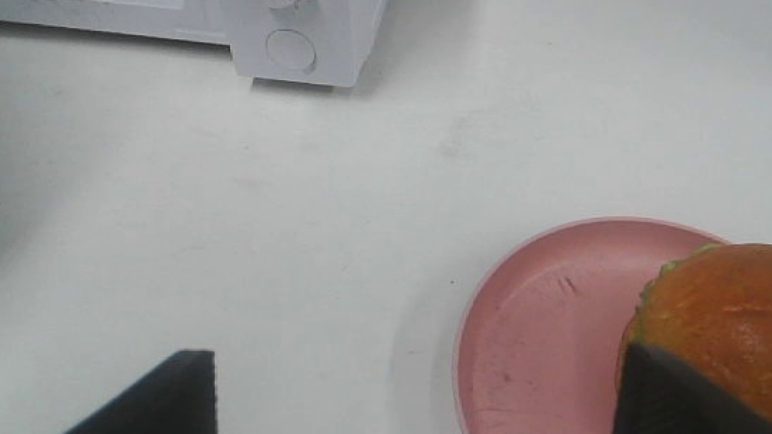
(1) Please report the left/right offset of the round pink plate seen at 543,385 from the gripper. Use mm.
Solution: 73 mm right
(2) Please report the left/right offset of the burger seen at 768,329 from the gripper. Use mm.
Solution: 142 mm right
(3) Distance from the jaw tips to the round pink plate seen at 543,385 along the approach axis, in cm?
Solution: 21.9 cm
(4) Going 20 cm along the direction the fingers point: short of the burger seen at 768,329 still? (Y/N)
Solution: N
